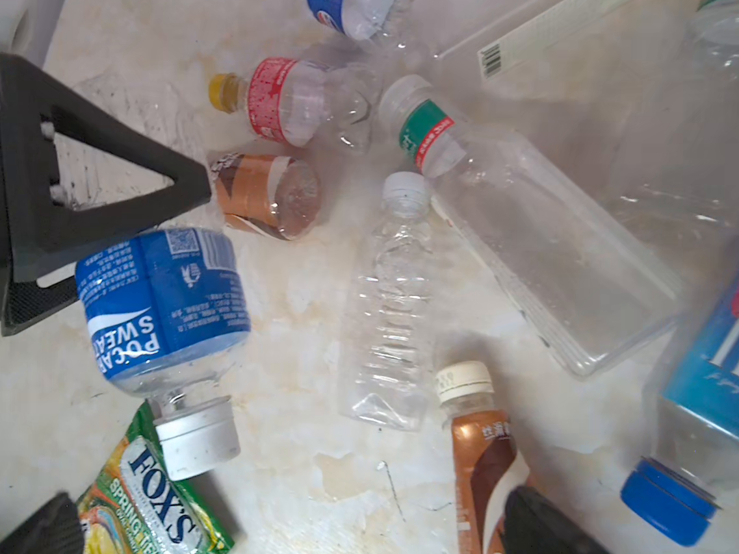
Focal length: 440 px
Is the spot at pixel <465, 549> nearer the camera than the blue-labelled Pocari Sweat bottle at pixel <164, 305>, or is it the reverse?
the blue-labelled Pocari Sweat bottle at pixel <164, 305>

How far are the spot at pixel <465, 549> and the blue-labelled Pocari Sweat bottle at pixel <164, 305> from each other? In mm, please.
195 mm

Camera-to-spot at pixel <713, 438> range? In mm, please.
217 mm

